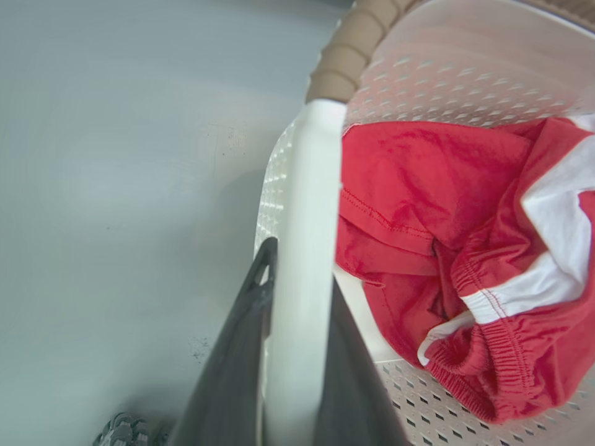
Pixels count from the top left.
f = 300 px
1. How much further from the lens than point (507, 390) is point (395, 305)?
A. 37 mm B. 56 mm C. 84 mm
B
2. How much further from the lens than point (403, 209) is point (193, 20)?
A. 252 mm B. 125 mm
B
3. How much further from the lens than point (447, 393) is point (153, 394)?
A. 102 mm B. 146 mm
A
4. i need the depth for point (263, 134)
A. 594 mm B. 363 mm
B
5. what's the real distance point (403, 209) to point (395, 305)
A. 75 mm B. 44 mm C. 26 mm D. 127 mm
A
